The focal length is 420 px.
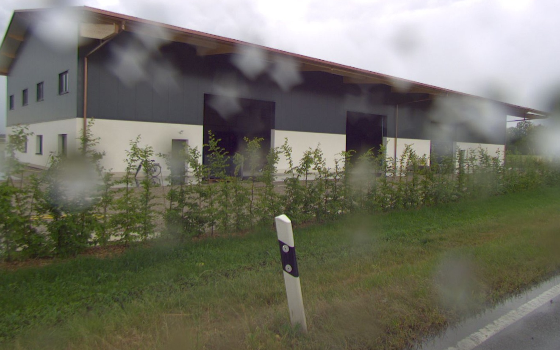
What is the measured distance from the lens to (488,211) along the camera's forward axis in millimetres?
13210

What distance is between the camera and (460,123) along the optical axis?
48.8 meters

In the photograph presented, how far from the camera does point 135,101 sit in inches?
919

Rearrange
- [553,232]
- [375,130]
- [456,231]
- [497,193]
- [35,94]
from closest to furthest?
[553,232], [456,231], [497,193], [35,94], [375,130]

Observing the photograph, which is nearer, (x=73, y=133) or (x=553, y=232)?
(x=553, y=232)

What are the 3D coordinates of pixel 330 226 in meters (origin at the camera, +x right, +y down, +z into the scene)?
(1.15, 1.11, 9.60)

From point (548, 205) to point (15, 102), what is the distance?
1474 inches

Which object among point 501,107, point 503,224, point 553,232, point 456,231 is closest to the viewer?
point 553,232

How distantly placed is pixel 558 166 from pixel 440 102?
25.2 metres

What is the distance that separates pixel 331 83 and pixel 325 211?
76.8 feet

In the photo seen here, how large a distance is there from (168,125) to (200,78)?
11.8 feet

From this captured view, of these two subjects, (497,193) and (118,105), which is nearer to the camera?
(497,193)

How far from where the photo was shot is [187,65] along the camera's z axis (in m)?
25.3

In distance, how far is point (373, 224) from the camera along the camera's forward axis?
10141mm

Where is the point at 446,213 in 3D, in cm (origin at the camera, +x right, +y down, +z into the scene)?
(480, 106, 1230)

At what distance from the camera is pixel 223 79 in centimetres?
2708

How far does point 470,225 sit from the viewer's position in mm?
9969

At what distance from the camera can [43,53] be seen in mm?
26647

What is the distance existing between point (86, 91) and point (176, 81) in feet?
17.3

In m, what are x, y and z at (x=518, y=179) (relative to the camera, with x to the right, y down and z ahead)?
(10.08, 0.20, 17.92)

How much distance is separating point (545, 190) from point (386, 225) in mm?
12228

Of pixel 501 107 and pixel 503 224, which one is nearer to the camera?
pixel 503 224

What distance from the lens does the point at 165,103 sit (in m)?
24.5
